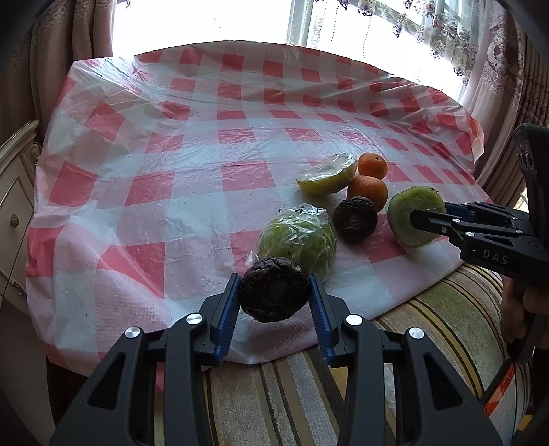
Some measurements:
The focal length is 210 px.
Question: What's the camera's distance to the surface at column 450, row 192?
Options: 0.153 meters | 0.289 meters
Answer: 0.289 meters

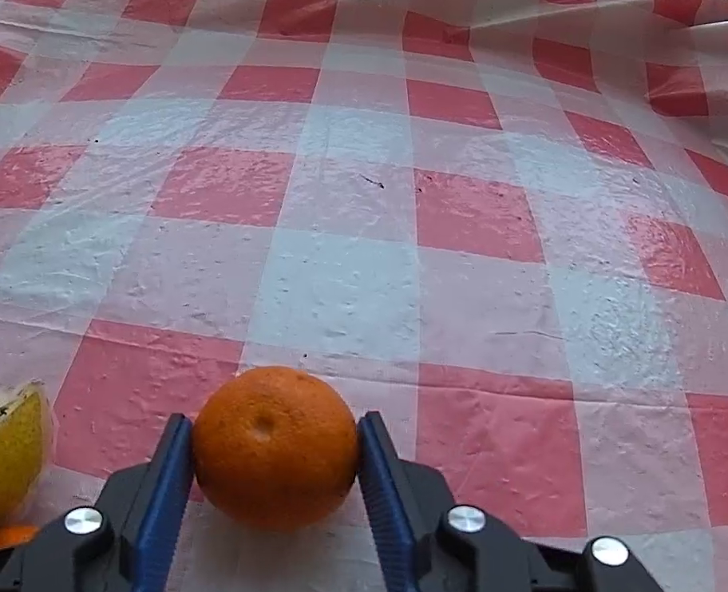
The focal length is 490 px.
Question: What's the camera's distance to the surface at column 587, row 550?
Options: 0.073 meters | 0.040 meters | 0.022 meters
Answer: 0.073 meters

